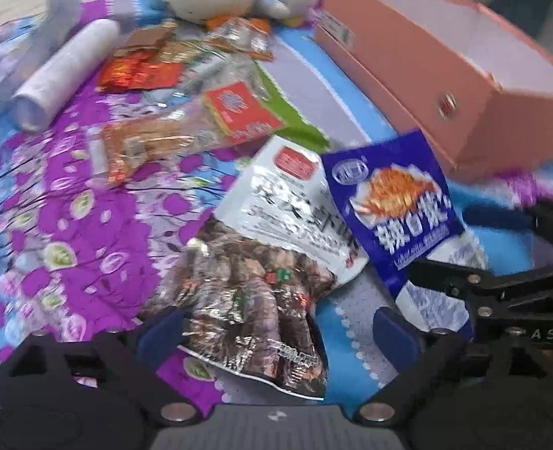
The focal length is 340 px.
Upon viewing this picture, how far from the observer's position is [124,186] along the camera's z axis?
254 millimetres

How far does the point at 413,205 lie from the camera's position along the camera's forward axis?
9.42 inches

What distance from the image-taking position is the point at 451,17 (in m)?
0.466

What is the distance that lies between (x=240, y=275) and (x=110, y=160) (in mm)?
163

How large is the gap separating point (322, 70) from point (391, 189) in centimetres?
23.2

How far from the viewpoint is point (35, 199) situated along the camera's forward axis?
0.230m

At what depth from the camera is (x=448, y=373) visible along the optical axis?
7.3cm

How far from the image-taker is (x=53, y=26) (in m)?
0.279

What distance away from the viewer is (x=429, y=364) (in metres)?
0.076

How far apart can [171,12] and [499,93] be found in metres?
0.459

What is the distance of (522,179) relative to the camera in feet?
1.048

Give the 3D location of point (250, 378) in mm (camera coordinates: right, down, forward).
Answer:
(-16, 90, 185)

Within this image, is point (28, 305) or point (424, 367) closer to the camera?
point (424, 367)

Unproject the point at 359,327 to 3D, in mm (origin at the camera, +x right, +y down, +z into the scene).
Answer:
(55, 68, 211)

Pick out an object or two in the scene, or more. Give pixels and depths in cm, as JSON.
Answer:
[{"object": "white packet", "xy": [292, 206], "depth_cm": 25.1}]

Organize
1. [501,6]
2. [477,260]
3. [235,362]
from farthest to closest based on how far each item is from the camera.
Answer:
1. [501,6]
2. [477,260]
3. [235,362]

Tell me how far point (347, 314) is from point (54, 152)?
292 millimetres

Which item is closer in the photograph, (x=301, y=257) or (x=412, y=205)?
(x=301, y=257)
